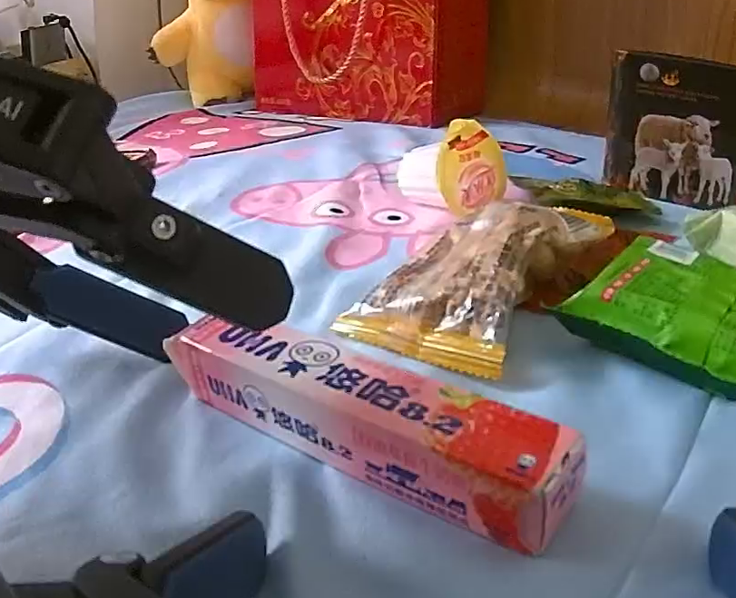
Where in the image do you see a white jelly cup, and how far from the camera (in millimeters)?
(470,171), 315 millimeters

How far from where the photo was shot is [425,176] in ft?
1.067

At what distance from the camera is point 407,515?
152 mm

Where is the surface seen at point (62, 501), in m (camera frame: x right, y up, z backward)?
(-0.084, -0.051, -0.163)

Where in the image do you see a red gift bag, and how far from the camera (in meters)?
(368, 21), 0.551 meters

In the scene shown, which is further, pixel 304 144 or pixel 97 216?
pixel 304 144

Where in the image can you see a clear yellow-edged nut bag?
(466,284)

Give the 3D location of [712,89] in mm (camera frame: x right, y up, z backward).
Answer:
(180, 118, -319)

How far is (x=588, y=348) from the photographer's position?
20.8 centimetres

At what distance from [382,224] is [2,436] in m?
0.198

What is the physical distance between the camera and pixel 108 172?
118mm

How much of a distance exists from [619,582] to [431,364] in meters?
0.094

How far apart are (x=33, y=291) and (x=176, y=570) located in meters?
0.132

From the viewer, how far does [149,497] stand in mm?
164

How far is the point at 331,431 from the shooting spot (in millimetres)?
162

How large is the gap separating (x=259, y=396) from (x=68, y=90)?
0.326 ft

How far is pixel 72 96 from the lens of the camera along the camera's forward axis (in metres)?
0.102

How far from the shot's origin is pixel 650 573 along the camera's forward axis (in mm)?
129

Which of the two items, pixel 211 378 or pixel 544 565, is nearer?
pixel 544 565

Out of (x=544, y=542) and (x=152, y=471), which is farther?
(x=152, y=471)

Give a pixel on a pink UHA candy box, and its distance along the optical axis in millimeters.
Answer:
(381, 421), 150 millimeters
